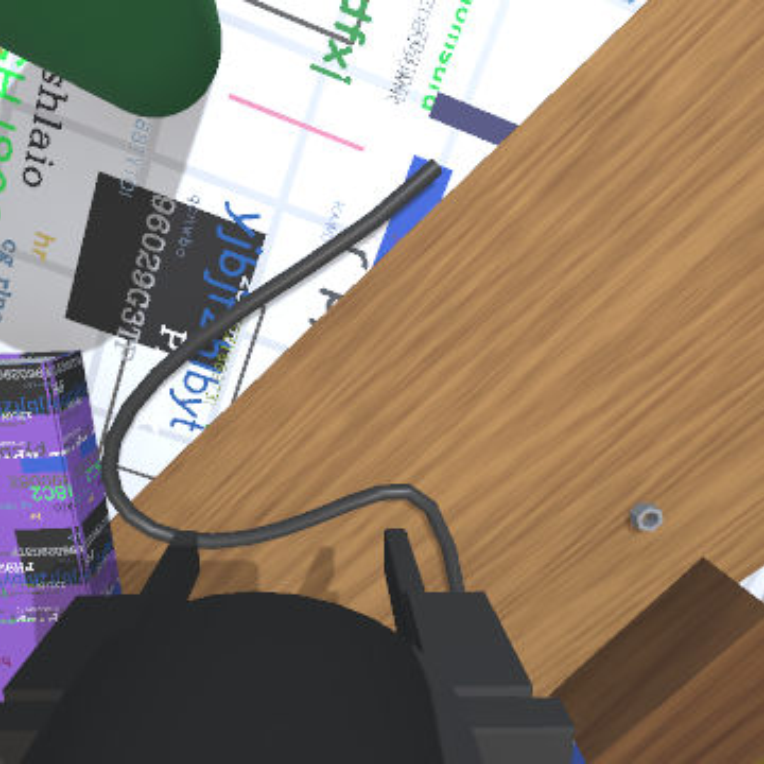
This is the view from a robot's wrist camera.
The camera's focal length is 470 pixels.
In gripper coordinates, the vertical delta from the gripper's pointing axis to the block at x=699, y=680 is 0.07 m down.
Aiming the tool tip at the spot at x=578, y=196 without moving forward requires 0.10 m to the right and 0.10 m up.
The nut at x=650, y=518 lies roughly 0.15 m from the fingertips.
The gripper's remaining advance to be level with the block at x=699, y=680 is 0.03 m.
